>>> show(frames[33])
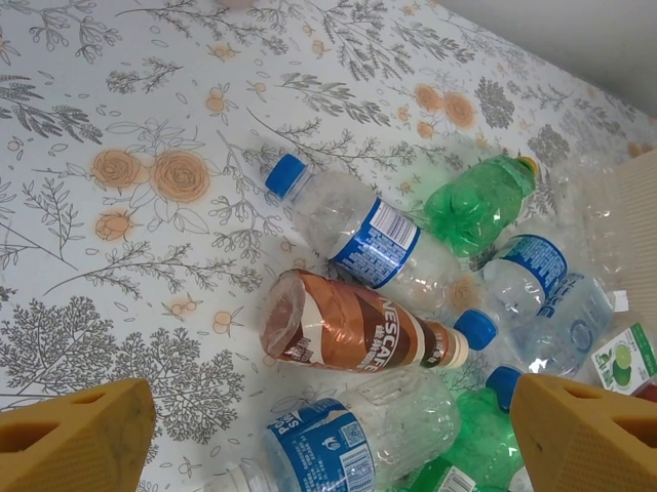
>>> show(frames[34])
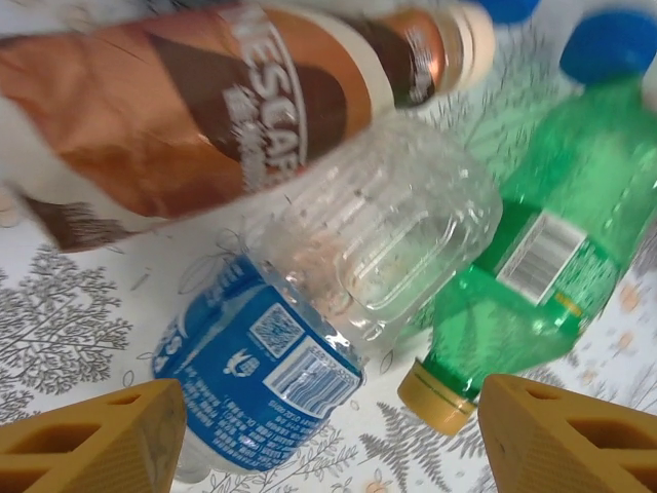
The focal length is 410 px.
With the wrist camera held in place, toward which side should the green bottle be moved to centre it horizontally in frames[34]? left
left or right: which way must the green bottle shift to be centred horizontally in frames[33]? left
